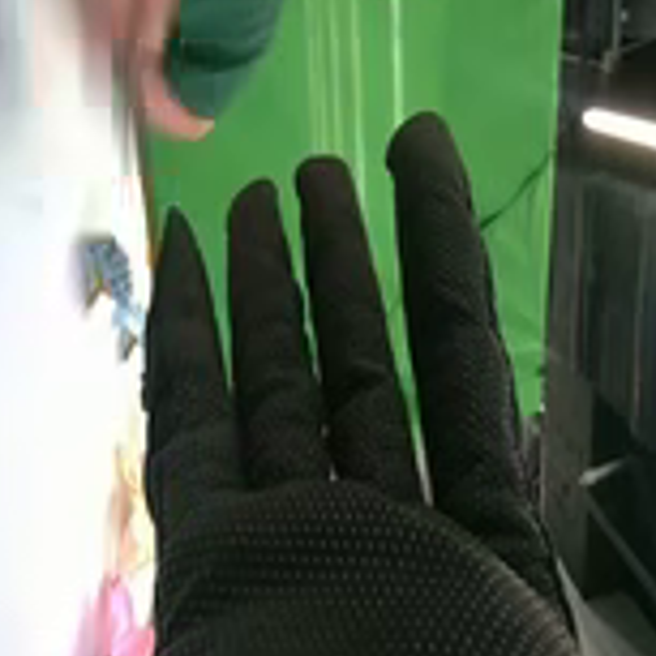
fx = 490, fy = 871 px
The estimated depth of the point at [53, 370] from the camera is 0.8ft.
The depth of the point at [580, 267] is 8.0ft.
The real-world distance between the point at [53, 370] and the point at [525, 297] is approximately 4.8ft.
The photo places the point at [345, 87] at a depth of 4.4ft.
